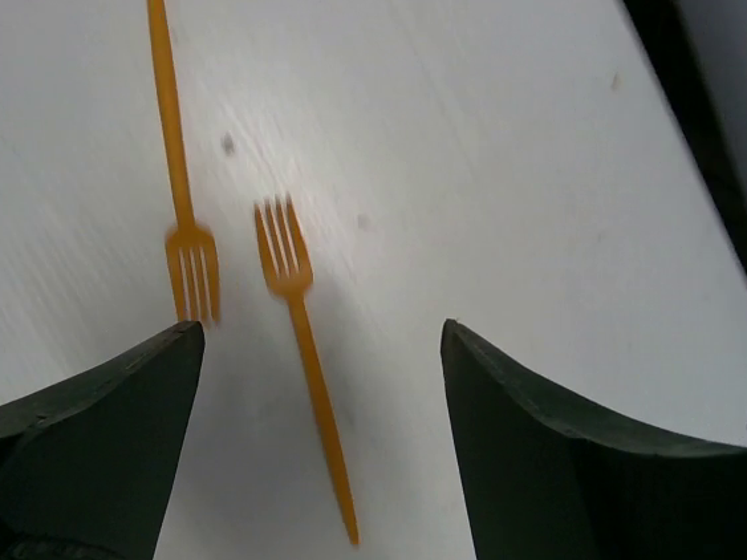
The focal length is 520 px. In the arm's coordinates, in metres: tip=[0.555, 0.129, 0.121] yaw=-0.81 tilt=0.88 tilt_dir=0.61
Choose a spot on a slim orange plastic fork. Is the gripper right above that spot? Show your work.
Slim orange plastic fork: at (284, 260)
Going straight down, the gripper lands at: (291, 304)
Gap right in the picture ≈ -0.003 m
Gap up in the picture ≈ 0.021 m
Picture right, in the arm's axes = (cos(yaw), sin(yaw)) = (cos(-0.81), sin(-0.81)) = (0.689, -0.724)
Picture up, in the arm's axes = (-sin(yaw), cos(yaw)) = (0.724, 0.689)
Move = gap right * picture right + gap up * picture up = -0.003 * (0.689, -0.724) + 0.021 * (0.724, 0.689) = (0.013, 0.017) m
Target = tip + move = (0.555, 0.129) + (0.013, 0.017) = (0.568, 0.146) m
Length of the move = sqrt(0.013^2 + 0.017^2) = 0.021 m
Lined up (within 0.02 m)? 0.021 >= 0.02, so no
